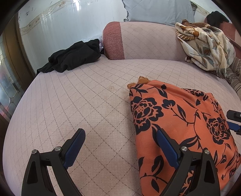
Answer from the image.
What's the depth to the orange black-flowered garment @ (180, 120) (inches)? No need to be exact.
roughly 5 inches
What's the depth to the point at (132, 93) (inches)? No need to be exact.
roughly 7 inches
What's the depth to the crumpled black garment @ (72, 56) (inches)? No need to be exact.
roughly 13 inches
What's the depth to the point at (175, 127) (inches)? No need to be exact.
roughly 4 inches
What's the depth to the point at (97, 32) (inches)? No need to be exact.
roughly 22 inches
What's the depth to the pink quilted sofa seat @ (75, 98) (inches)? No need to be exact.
roughly 10 inches
